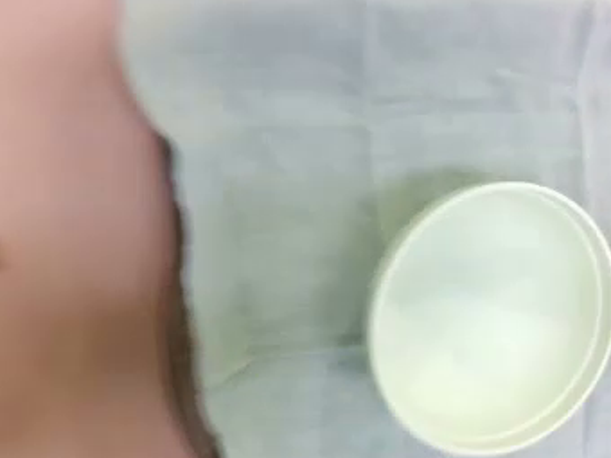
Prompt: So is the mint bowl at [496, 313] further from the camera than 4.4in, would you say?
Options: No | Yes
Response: Yes

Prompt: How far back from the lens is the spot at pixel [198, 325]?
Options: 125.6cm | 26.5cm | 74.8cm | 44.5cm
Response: 26.5cm

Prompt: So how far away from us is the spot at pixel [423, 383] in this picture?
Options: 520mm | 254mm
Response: 254mm

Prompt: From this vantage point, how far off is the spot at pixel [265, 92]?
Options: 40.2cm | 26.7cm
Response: 26.7cm

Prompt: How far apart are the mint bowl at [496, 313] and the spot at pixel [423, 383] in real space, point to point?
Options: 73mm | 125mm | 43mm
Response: 43mm

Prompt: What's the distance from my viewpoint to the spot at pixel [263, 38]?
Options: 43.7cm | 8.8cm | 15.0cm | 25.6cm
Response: 25.6cm

